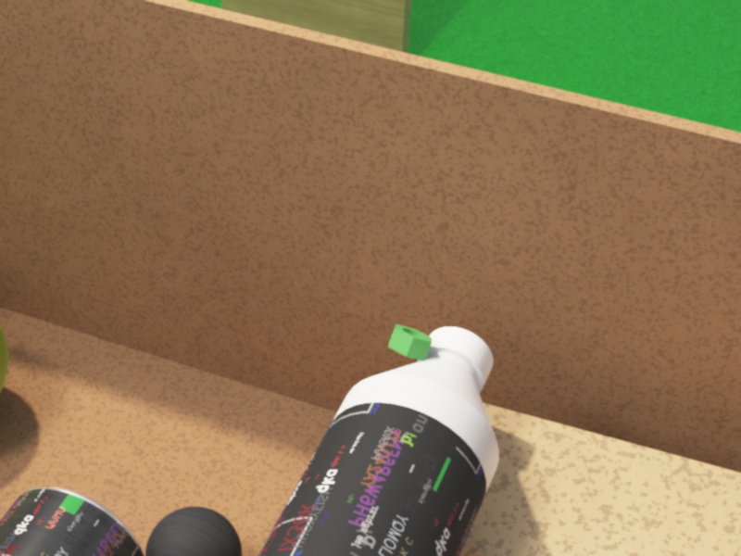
[INFO] pixel 526,531 to the nut @ 410,342 dist: 4 in
[INFO] the bottle @ 398,461 observed depth: 20 in
[INFO] the nut @ 410,342 camera distance: 22 in
[INFO] pixel 376,34 vs pixel 29,278 depth delta: 63 in
[INFO] lens-to-pixel 509,218 distance: 24 in
[INFO] pixel 358,13 camera distance: 91 in
[INFO] pixel 526,531 distance to camera: 22 in
